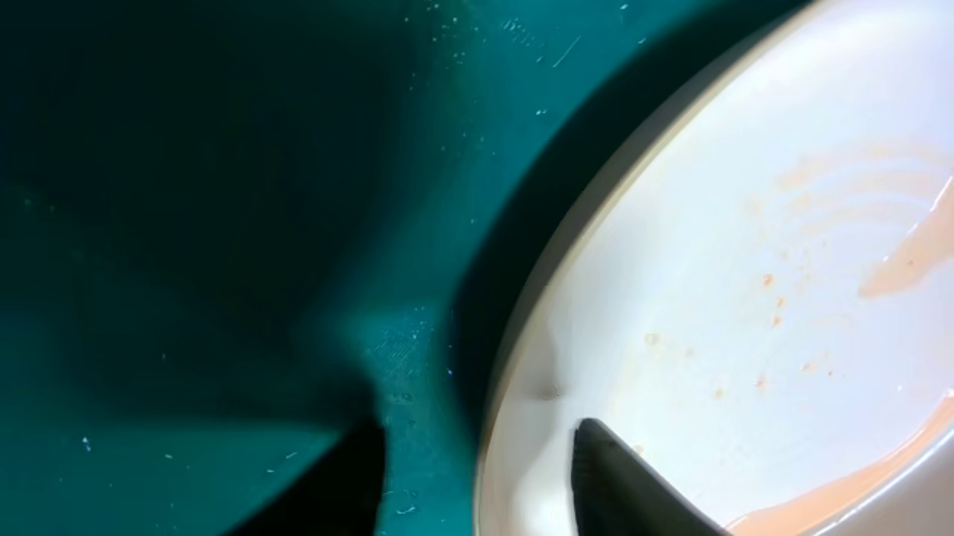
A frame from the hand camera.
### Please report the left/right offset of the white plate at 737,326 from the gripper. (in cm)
6 centimetres right.

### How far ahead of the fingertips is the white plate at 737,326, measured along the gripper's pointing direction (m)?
0.03 metres.

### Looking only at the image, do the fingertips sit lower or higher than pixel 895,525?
Higher.

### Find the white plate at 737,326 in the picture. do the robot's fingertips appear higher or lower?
Lower.

